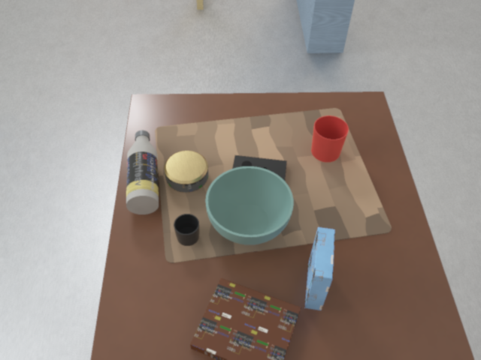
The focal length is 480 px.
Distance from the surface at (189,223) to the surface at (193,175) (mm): 98
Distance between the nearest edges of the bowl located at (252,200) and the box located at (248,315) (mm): 64
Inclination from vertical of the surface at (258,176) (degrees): 10
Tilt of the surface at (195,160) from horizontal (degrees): 0
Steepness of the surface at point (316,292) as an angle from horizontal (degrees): 90
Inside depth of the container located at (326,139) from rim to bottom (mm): 68
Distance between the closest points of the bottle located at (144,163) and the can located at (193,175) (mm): 12
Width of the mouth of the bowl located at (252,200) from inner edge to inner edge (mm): 144
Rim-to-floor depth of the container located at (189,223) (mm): 38
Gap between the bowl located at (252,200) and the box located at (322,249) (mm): 56
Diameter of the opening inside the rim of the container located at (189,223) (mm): 41
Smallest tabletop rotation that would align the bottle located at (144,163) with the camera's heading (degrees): 9
